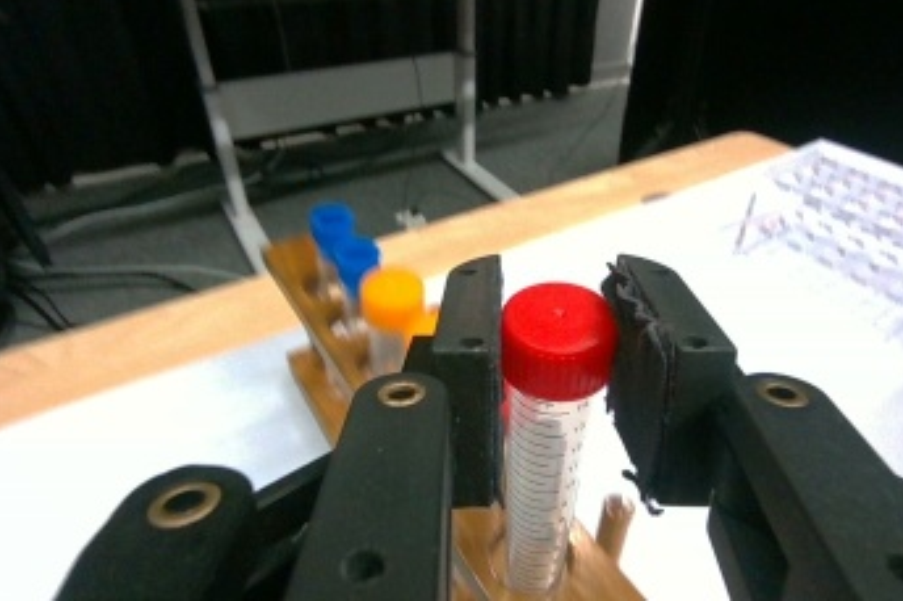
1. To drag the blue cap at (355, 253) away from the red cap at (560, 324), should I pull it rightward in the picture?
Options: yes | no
no
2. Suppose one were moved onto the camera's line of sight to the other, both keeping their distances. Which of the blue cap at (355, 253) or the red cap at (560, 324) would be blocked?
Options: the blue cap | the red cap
the blue cap
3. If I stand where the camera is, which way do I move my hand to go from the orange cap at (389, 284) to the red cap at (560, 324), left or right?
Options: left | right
right
